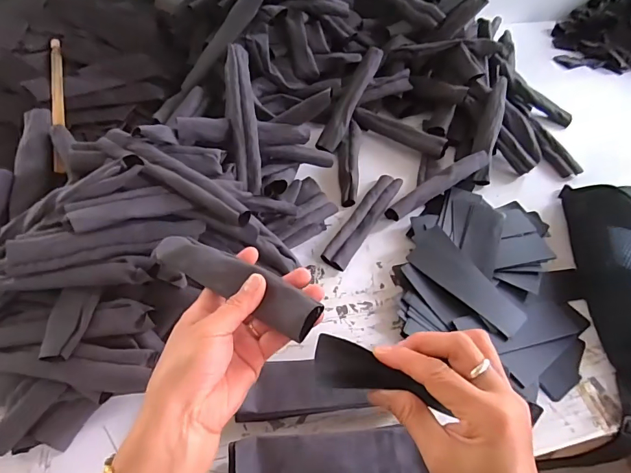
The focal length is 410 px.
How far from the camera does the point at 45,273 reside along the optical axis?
392 mm

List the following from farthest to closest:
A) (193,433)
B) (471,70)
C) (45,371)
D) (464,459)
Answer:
(471,70) > (45,371) > (193,433) > (464,459)

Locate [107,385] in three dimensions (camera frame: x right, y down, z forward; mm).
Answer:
(-192, 137, 373)

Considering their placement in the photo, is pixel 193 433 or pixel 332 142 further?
pixel 332 142

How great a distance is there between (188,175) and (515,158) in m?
0.521

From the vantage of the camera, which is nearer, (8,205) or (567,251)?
(8,205)

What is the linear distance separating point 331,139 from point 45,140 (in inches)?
15.49

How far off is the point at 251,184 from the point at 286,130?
102 millimetres

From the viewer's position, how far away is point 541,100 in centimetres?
77.1

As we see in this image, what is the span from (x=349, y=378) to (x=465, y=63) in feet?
2.008

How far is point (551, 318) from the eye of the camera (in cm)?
50.4

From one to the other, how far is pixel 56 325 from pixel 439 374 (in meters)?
0.343

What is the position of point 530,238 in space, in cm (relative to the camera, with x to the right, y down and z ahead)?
(29.3, 0.3, 56.6)

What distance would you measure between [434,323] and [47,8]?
2.449 ft

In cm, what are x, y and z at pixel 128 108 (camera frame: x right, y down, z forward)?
(-27.4, -18.8, 59.3)

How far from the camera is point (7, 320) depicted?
39.5 centimetres

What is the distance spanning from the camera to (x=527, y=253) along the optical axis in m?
0.548

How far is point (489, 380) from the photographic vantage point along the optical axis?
26.3 cm

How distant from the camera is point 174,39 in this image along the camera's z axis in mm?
708

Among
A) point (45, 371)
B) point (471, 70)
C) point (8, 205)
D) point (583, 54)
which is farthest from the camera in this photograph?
point (583, 54)

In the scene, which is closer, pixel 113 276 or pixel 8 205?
pixel 113 276

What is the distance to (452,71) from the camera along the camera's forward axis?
71.9cm

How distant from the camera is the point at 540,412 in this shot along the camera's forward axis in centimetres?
43.2
